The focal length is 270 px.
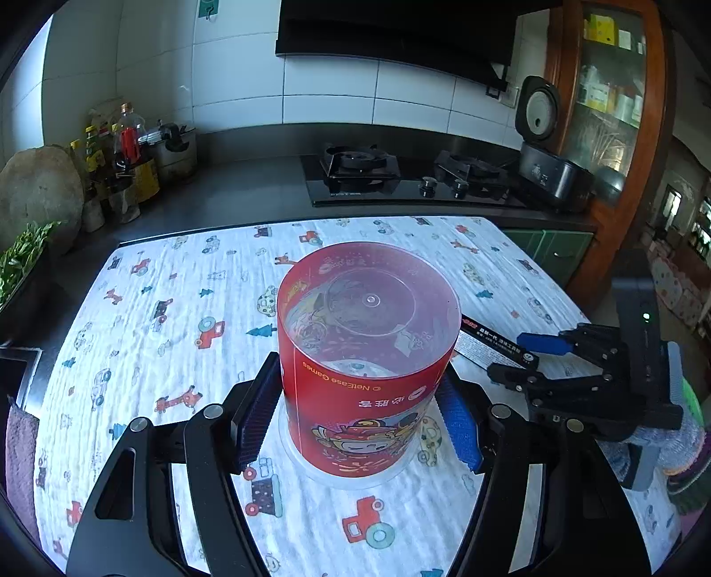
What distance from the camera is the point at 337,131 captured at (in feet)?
2.84

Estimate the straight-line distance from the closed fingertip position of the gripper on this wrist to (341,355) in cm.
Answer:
6.3

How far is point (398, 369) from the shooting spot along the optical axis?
0.07 metres

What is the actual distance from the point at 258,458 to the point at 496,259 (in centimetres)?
44.1

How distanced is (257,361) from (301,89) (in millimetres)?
898

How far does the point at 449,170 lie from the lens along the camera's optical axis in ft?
2.77

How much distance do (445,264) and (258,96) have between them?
2.722ft

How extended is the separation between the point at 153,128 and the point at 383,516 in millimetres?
942

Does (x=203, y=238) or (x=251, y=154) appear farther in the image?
(x=251, y=154)

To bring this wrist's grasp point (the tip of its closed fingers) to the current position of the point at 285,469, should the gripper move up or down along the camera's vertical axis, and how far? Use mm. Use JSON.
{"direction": "down", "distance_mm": 105}

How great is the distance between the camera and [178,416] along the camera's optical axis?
7.33 inches

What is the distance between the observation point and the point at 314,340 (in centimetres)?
7.3

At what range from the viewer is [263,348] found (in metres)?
0.26

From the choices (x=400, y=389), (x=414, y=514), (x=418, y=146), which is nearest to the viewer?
(x=400, y=389)

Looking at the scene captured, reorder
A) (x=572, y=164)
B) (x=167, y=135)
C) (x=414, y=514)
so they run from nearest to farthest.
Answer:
(x=414, y=514) → (x=167, y=135) → (x=572, y=164)

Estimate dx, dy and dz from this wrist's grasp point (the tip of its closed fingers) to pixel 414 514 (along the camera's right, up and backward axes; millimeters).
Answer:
(43, -134, -16)

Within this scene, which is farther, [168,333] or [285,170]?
[285,170]

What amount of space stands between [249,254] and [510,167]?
1058 mm

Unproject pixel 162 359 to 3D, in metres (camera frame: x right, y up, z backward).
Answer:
(-0.204, -0.077, -0.227)

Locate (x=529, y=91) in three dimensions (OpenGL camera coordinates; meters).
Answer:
(0.657, 0.744, -0.685)

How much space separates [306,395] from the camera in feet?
0.27

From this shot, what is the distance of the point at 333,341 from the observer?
0.239 ft

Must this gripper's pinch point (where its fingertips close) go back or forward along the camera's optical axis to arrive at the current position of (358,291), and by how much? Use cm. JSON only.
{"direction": "back", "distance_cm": 4.5}

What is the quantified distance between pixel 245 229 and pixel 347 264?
400mm

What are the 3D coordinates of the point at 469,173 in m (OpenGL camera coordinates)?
(0.355, 0.360, -0.766)

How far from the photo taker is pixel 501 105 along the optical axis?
90.1cm

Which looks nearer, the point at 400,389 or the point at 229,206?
the point at 400,389
